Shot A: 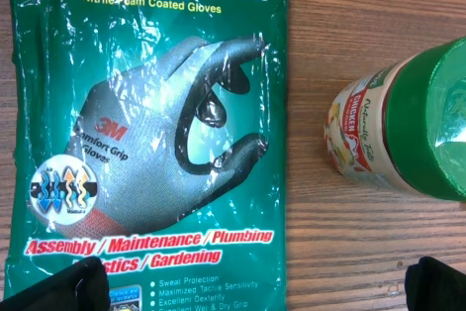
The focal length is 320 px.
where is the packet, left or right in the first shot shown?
Left

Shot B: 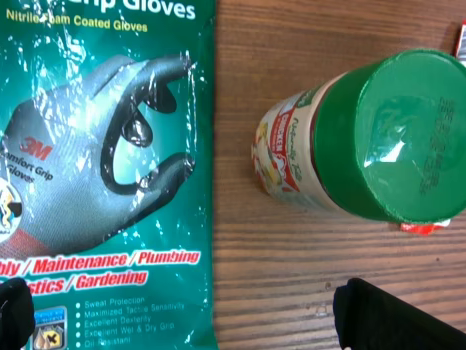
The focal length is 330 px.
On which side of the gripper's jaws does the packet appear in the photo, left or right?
Left

